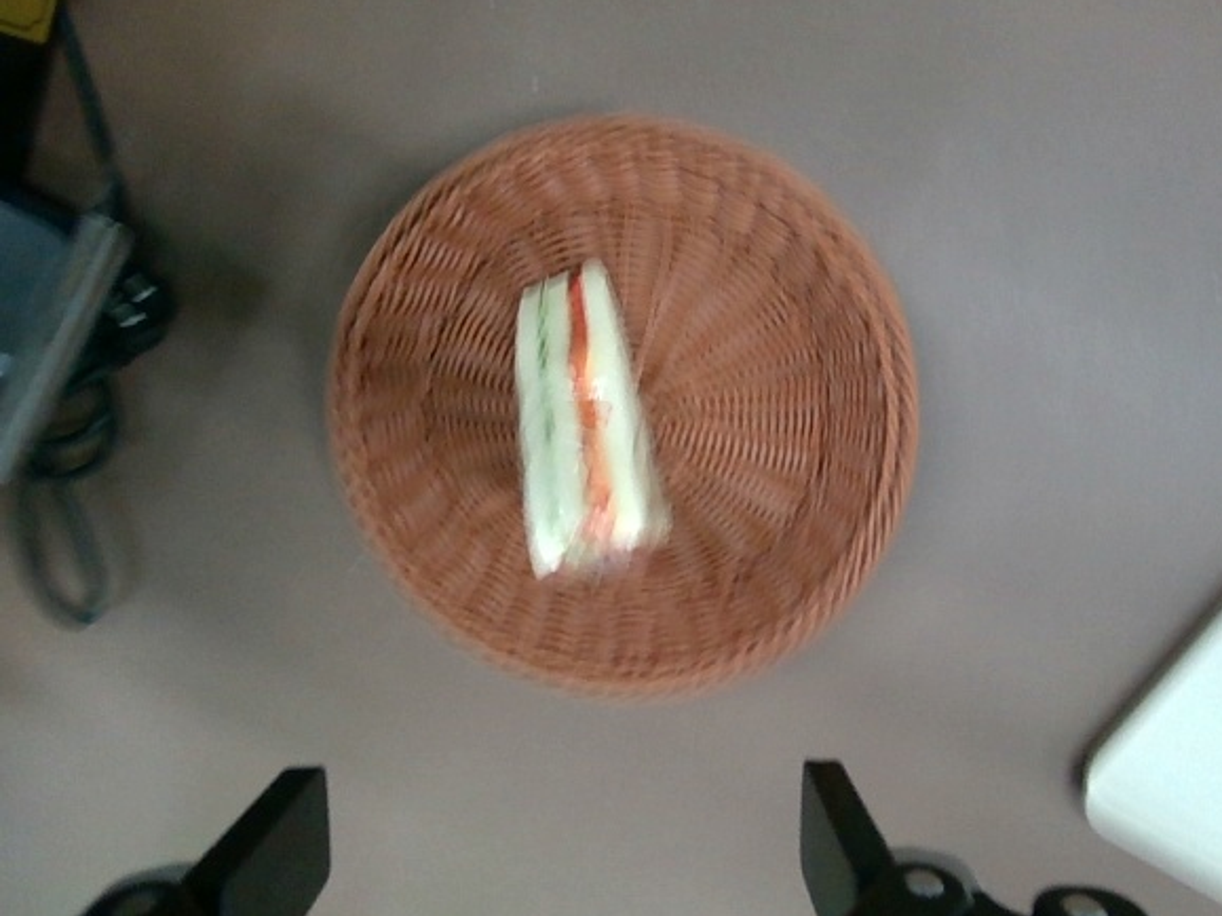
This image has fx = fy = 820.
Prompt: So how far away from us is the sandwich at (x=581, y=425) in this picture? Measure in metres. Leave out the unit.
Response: 0.363

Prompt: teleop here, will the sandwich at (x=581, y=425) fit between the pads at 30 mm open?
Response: no

